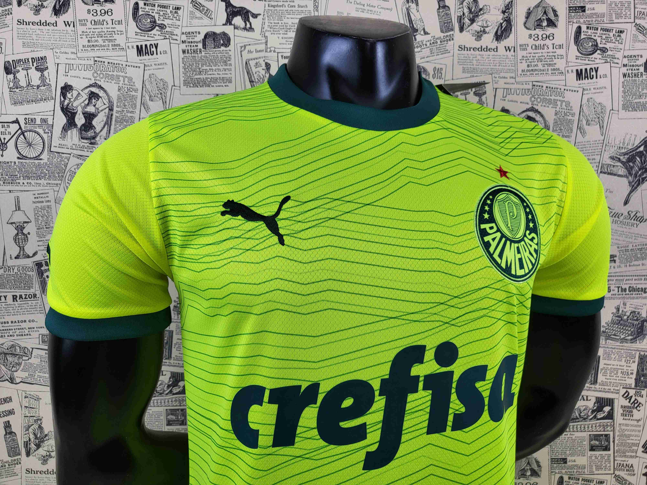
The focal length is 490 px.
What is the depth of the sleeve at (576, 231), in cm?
56.1
